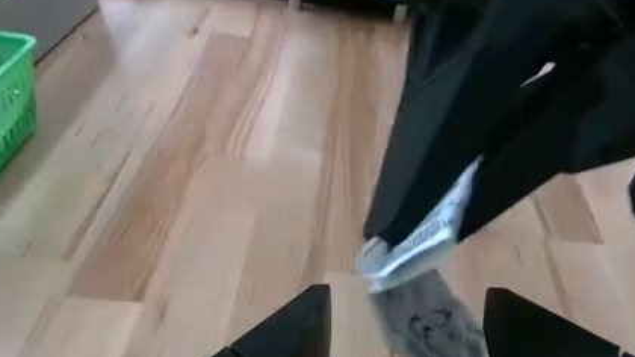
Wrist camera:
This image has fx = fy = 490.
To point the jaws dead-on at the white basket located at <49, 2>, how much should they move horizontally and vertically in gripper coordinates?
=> left: 25.3 cm; up: 9.3 cm
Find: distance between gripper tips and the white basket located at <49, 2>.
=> 41.0 cm
